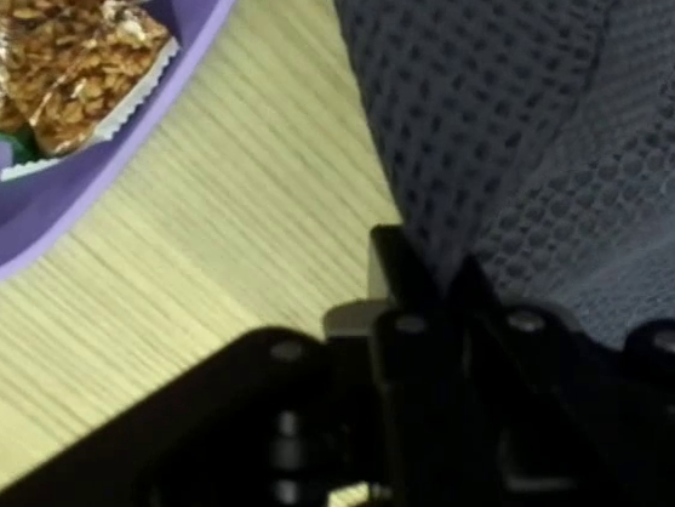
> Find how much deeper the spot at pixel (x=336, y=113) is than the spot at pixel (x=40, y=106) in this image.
roughly 3.2 centimeters
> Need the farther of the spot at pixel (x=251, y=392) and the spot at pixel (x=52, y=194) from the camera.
the spot at pixel (x=52, y=194)
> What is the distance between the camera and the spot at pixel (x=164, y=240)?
roughly 26.1 centimeters
